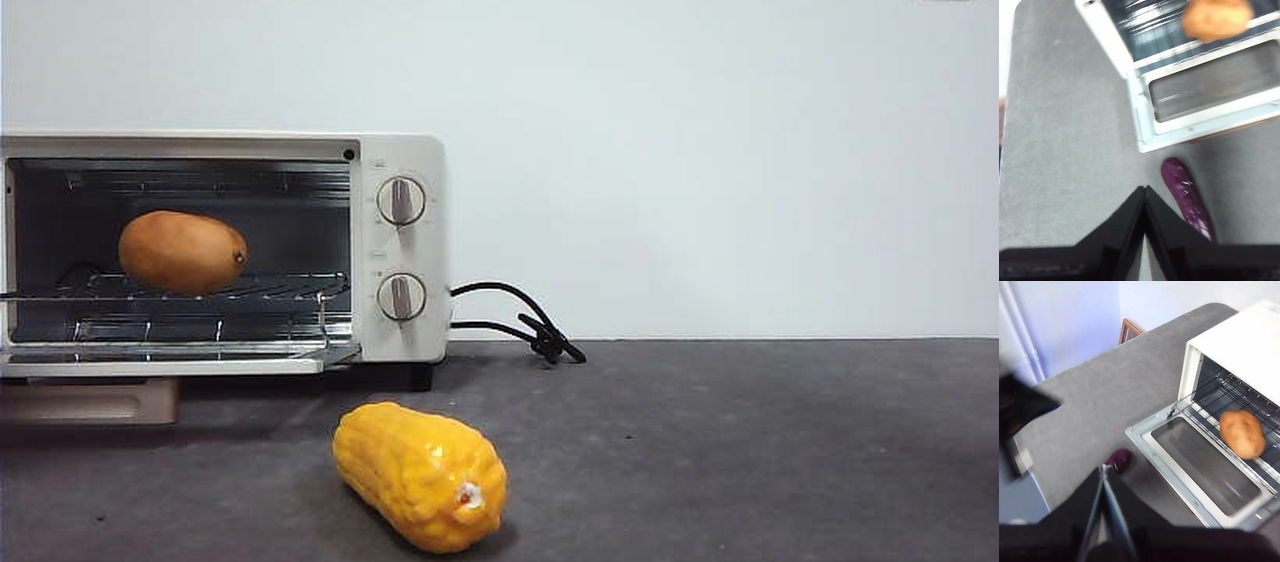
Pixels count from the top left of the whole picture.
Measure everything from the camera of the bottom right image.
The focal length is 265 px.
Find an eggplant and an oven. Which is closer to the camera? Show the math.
Eggplant: at (1118, 459), depth ≈ 54.4 cm
Oven: at (1242, 346), depth ≈ 45.8 cm
Comparison: 45.8 < 54.4
Answer: oven
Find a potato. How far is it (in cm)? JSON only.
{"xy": [1243, 434], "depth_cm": 44.3}
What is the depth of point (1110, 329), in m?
1.547
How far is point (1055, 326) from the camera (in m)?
1.374
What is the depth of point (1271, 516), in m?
0.489
